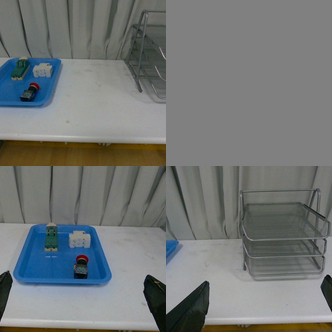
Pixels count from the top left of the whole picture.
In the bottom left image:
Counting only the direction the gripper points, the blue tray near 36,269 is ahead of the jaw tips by 30.4 cm.
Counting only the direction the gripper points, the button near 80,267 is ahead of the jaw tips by 27.5 cm.
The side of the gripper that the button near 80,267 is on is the right.
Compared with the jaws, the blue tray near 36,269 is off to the left.
